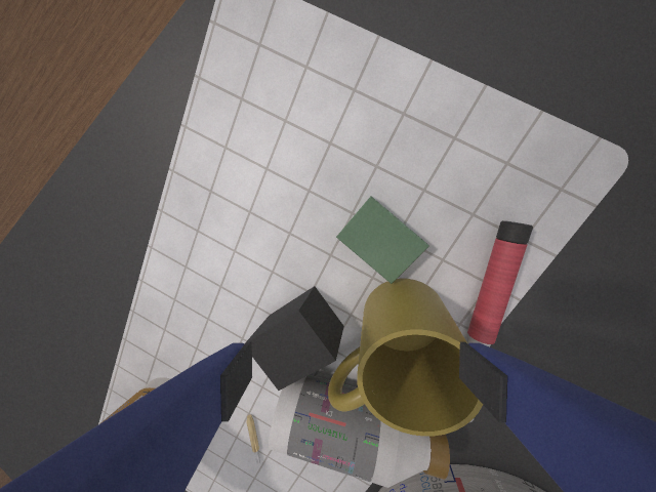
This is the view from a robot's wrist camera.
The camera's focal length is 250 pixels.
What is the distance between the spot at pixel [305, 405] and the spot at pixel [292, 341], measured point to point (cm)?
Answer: 5.6 cm
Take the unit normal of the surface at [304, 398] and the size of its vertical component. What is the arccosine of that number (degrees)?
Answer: 68 deg
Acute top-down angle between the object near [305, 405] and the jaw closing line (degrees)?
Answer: 9 deg
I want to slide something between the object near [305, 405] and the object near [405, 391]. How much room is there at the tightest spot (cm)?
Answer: 1.3 cm
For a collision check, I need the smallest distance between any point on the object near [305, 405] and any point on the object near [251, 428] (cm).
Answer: 4.9 cm
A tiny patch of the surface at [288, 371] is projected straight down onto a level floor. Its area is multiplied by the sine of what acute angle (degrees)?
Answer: 90 deg
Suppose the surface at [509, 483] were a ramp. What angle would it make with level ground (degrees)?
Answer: 81 deg
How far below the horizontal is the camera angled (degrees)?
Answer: 74 deg
